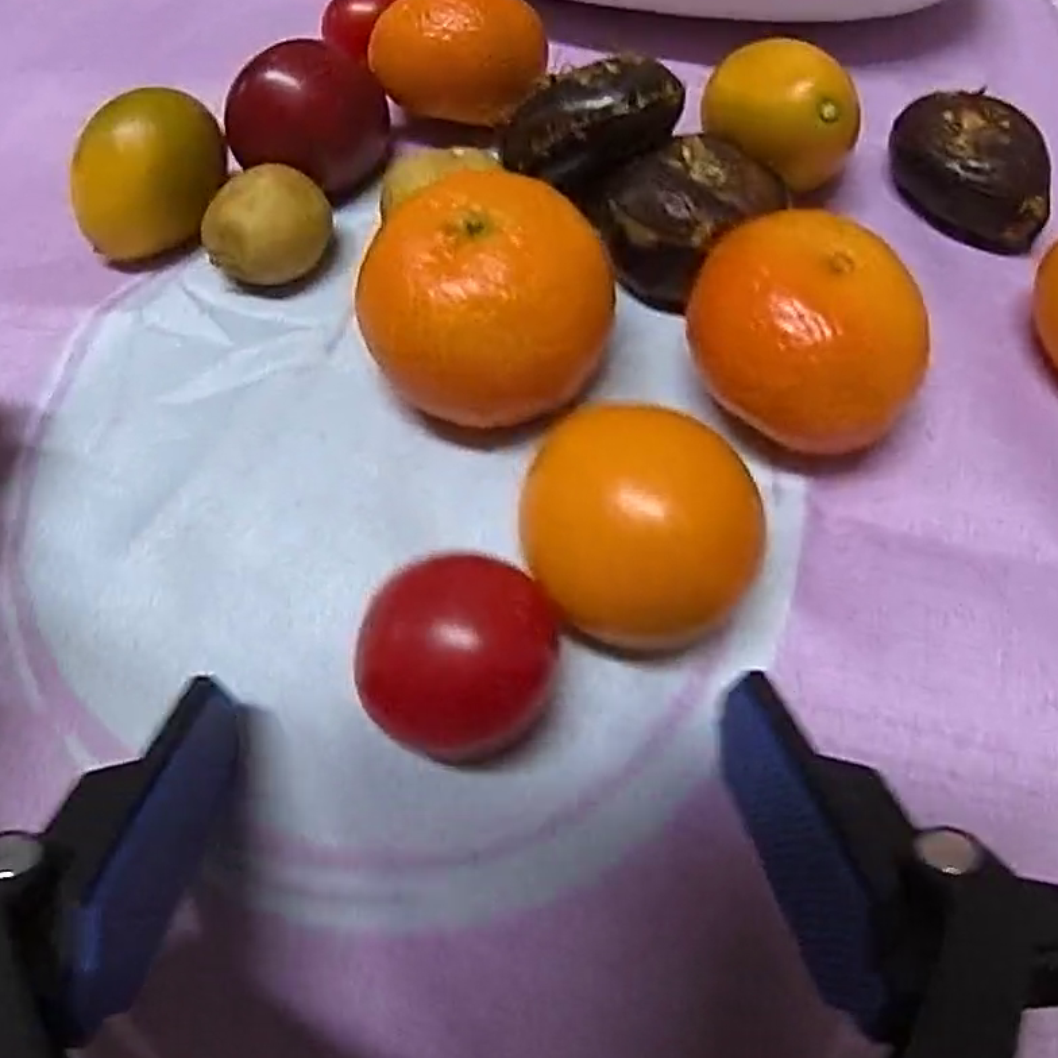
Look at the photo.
**Question:** To crop the dark red plum out of this picture while leaving the orange fruit seen at (640, 522) in, which edge, left or right, should the crop come from?
1: left 2: right
**Answer:** 1

**Question:** If the orange fruit seen at (640, 522) and the dark red plum exchange spots in this image, where does the dark red plum sit relative to the orange fruit seen at (640, 522), left or right?
1: left 2: right
**Answer:** 2

**Question:** If the photo is cropped starting at the lower edge, would the orange fruit seen at (640, 522) be removed before the dark red plum?
1: no 2: yes
**Answer:** 2

